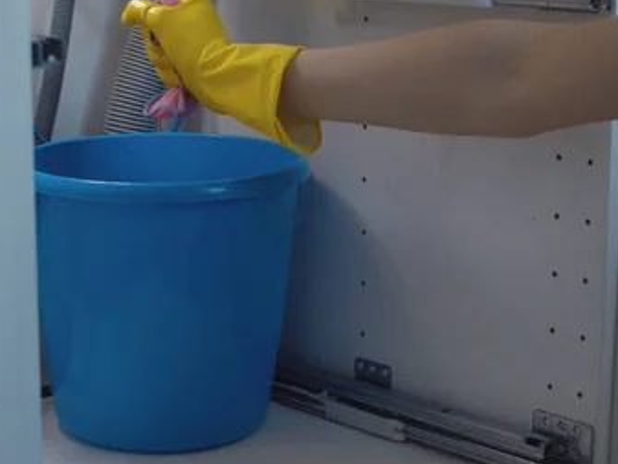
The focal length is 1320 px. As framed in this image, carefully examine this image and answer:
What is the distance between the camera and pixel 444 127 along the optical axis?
1.19 metres

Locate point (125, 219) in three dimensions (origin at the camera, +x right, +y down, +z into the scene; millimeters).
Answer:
(-198, -14, 1416)

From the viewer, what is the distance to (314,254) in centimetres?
170

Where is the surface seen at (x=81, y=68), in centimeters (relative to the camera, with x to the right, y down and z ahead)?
(-32, -23, 183)

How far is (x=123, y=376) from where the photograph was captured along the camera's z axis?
149 centimetres

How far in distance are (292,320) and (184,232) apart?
14.1 inches

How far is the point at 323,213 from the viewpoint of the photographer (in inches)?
66.1

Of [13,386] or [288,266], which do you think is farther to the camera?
[288,266]

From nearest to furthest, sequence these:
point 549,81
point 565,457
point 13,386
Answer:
1. point 13,386
2. point 549,81
3. point 565,457

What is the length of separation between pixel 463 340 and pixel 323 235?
0.81ft

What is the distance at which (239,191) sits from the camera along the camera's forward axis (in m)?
1.43

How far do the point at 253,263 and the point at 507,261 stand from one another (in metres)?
0.28

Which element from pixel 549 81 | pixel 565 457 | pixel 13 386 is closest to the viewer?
pixel 13 386

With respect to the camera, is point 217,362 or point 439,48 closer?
point 439,48

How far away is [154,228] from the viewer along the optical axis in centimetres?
142

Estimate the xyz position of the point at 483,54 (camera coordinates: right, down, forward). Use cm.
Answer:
(15, -16, 116)

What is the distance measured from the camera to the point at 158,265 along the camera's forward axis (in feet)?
4.71

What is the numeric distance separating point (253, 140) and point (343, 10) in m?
0.19

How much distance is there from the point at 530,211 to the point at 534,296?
9 centimetres

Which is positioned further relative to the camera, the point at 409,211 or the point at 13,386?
the point at 409,211

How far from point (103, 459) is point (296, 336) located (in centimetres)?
35

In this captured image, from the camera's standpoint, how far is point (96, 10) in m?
1.83

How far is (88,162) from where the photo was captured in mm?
1650
